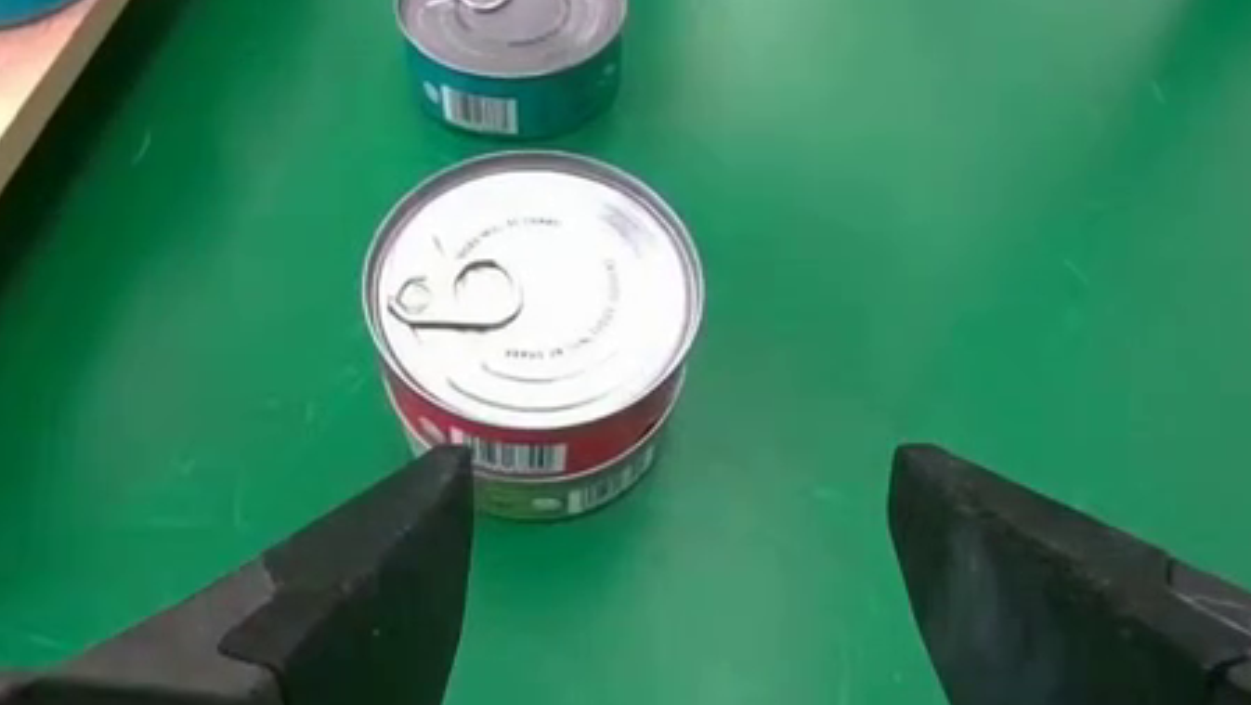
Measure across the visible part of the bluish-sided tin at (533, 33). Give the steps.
Actual size ~ 7.7 cm
Opposite edges: (405, 33), (619, 33)
Size in pixels = 619 - 405 = 214 px
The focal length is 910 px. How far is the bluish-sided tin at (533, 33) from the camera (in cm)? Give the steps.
Distance = focal length * actual size / size in pixels = 910 * 7.7 / 214 = 32.7 cm
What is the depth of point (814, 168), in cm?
33.6
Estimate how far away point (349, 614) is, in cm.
6.7
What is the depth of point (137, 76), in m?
0.351
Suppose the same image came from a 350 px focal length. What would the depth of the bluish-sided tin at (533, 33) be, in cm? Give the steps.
Distance = focal length * actual size / size in pixels = 350 * 7.7 / 214 = 12.6 cm
